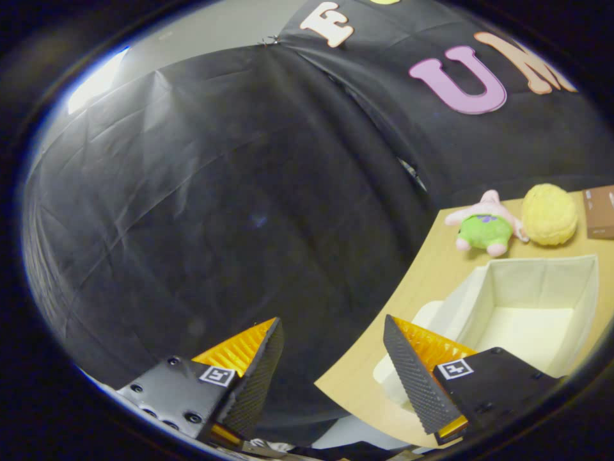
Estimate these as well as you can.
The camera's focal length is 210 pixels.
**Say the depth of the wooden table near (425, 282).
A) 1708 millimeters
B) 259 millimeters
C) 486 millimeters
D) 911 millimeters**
C

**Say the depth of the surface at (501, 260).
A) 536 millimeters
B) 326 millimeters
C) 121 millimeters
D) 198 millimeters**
D

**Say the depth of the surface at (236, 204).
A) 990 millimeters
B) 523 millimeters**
B

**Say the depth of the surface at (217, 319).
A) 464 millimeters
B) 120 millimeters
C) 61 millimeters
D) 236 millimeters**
A

